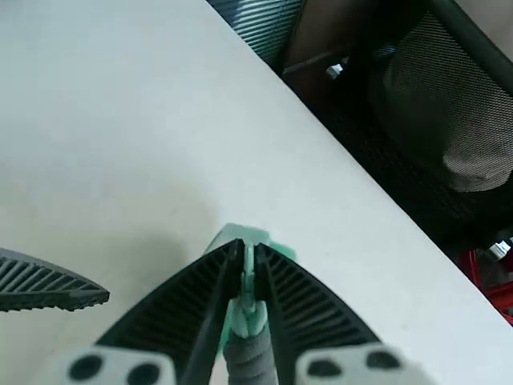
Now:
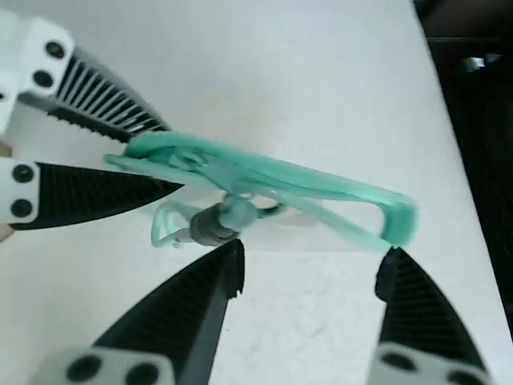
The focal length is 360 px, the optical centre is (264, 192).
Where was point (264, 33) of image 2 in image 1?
[136, 119]
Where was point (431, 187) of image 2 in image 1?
[347, 191]
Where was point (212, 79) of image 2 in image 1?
[98, 179]
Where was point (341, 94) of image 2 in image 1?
[230, 144]
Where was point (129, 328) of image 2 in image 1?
on the gripper
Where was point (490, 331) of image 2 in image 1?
[458, 300]
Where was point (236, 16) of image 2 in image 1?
[104, 114]
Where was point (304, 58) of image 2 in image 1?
[184, 126]
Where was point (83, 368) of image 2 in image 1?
on the gripper
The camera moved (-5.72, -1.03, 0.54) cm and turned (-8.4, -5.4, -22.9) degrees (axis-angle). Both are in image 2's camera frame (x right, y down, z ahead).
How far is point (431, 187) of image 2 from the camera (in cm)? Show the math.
Match in image 1: (347, 191)
Lens distortion: small
Without the rotation = (347, 191) rotated by (8.4, 5.4, 22.9) degrees = (387, 179)
Disparity in x = 387 − 431 = -44 px
Pixels from centre = 387 − 264 = 123 px
Depth = (focal length × move right − pixels from centre × move ahead) / disparity = (360 × (-5.72) − 123 × 0.54) / (-44) = (-2059.2 − 66.42) / (-44) = -2125.62 / (-44) = 48.3 cm
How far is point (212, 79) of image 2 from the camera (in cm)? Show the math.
Match in image 1: (98, 179)
Lens distortion: small
Without the rotation = (98, 179) rotated by (8.4, 5.4, 22.9) degrees = (161, 71)
Disparity in x = 161 − 212 = -51 px
Pixels from centre = 161 − 264 = -103 px
Depth = (focal length × move right − pixels from centre × move ahead) / disparity = (360 × (-5.72) − (-103) × 0.54) / (-51) = (-2059.2 − (-55.62)) / (-51) = -2003.58 / (-51) = 39.3 cm
